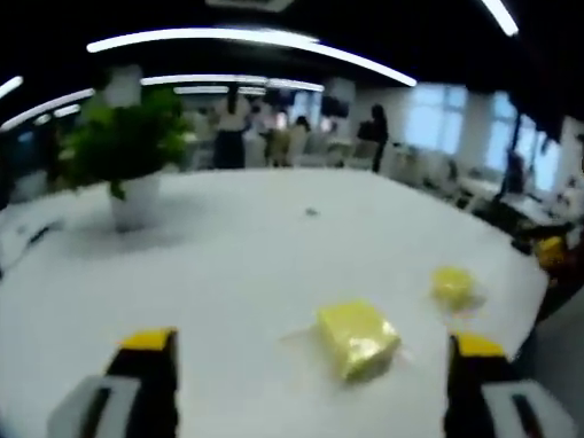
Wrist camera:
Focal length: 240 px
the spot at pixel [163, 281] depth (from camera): 34.3 cm.
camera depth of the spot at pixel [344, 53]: 352.3 cm.
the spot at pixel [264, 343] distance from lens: 26.3 cm.
